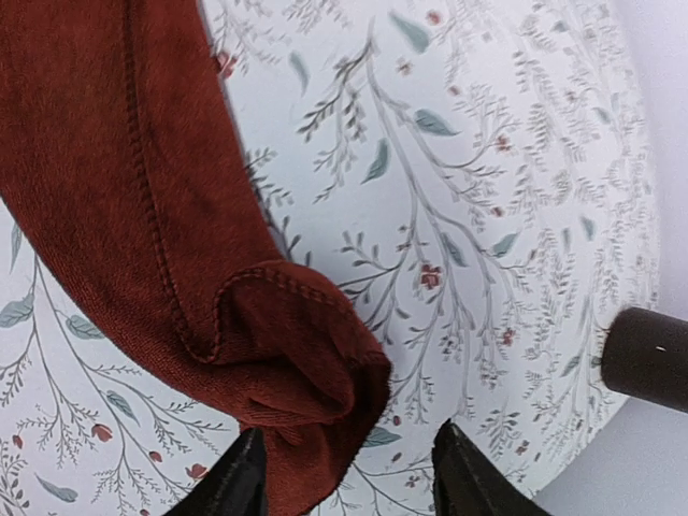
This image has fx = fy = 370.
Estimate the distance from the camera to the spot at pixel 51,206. 11.7 cm
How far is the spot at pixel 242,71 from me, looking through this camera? 15.9 cm
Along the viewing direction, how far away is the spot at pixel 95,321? 12.0 cm
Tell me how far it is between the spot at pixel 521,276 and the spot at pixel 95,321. 26.0 cm
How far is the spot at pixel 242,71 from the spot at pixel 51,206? 10.9 cm
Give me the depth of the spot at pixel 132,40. 13.0 cm
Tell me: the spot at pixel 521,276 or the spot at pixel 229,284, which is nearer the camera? the spot at pixel 229,284
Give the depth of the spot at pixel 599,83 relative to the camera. 27.8 cm
